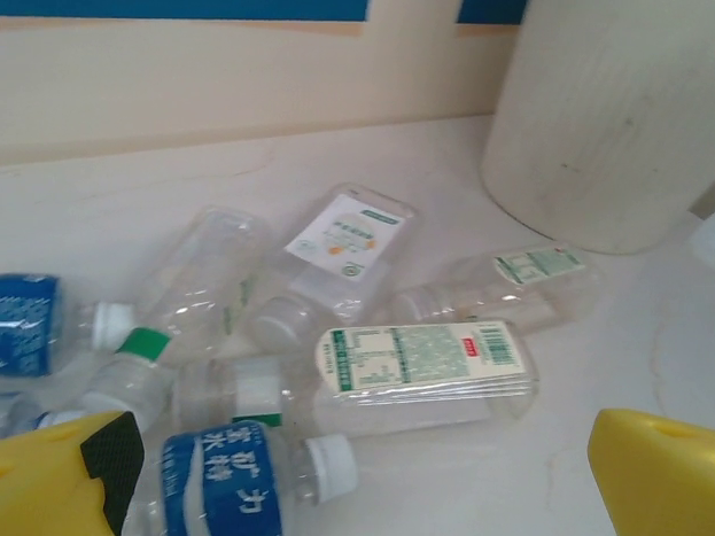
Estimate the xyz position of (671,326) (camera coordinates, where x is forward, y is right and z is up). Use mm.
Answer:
(397, 279, -52)

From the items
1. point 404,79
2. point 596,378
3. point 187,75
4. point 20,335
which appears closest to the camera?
point 20,335

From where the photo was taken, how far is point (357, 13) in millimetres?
488

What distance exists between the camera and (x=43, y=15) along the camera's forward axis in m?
0.37

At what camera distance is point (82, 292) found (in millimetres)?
329

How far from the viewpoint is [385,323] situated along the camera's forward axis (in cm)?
31.1

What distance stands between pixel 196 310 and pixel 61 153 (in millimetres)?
292

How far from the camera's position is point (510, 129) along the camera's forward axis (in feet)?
1.50

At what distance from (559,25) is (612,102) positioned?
7.9 centimetres

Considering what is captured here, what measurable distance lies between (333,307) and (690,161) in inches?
12.94

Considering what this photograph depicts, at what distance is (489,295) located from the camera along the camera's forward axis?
0.32 m

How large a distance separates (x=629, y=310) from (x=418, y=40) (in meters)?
0.38

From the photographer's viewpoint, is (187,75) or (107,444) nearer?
(107,444)

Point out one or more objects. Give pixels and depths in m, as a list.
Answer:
- blue-labelled bottle [230,496]: 0.189 m
- flat crushed bottle [425,364]: 0.251 m
- white-labelled bottle [339,249]: 0.329 m
- green-capped bottle [144,358]: 0.246 m

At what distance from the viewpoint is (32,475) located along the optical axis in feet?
0.22

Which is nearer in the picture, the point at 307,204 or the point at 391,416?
the point at 391,416

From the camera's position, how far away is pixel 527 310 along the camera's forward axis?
340 mm

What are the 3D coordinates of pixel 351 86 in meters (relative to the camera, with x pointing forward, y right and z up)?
(0.545, -0.007, 0.220)
